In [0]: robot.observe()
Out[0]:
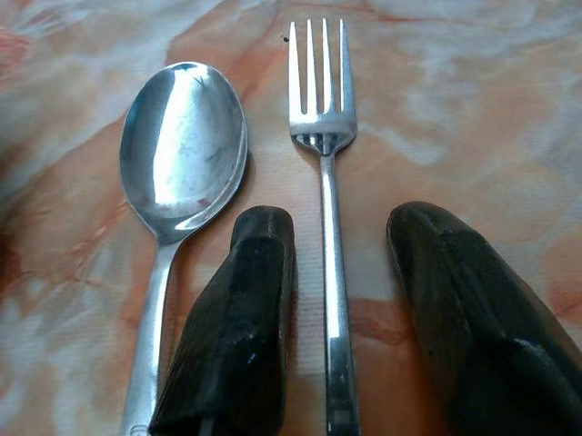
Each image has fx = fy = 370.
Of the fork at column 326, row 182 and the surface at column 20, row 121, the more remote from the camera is the surface at column 20, row 121.
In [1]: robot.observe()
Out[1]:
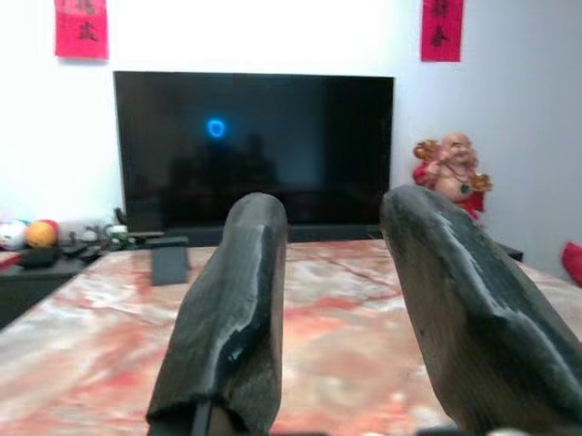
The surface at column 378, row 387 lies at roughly 0.377 m from the camera.
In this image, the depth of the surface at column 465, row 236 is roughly 0.069 m.
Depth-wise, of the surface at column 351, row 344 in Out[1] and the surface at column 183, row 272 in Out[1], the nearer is the surface at column 351, row 344 in Out[1].
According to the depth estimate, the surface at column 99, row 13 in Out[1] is 1.437 m from the camera.
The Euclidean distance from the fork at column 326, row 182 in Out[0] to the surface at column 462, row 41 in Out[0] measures 0.091 m.
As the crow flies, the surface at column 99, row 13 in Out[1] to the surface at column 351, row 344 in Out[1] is 1.606 m.
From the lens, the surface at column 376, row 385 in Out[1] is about 0.380 m away.
